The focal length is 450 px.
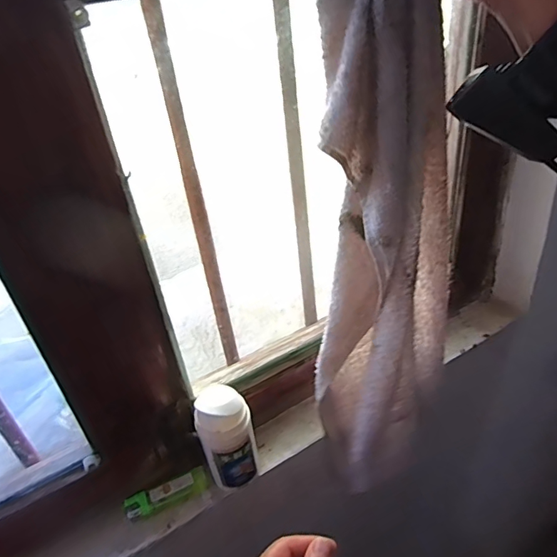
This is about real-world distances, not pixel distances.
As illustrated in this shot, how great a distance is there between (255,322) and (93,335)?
10.00 inches

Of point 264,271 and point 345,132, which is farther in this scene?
point 264,271

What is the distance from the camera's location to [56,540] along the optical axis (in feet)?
1.356

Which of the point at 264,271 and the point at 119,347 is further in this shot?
the point at 264,271

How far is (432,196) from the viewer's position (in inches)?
15.87

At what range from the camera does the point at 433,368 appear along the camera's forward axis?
0.513m

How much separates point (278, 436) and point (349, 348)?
0.411ft

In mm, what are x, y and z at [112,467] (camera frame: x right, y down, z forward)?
(-150, 171, 406)

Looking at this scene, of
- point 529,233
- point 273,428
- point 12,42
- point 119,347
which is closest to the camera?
point 12,42

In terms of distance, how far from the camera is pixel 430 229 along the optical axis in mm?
427

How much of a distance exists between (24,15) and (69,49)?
1.01 inches

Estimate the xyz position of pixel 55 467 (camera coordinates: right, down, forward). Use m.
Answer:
(-0.197, 0.166, 0.395)

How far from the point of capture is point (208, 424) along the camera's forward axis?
0.376m

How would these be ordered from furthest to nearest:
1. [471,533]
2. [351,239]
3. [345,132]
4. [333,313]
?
[471,533] > [333,313] > [351,239] > [345,132]

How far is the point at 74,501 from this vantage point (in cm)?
42.9

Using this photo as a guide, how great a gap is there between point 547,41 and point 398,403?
0.324 meters

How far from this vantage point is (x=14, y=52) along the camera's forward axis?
247mm

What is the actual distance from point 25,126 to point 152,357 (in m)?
0.199

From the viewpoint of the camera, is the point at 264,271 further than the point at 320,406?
Yes

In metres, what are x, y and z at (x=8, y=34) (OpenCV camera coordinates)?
(-0.146, -0.132, 0.243)

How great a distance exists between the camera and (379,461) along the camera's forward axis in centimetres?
47.3

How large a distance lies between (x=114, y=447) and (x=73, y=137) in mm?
268

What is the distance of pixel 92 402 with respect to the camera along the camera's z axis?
1.211 feet
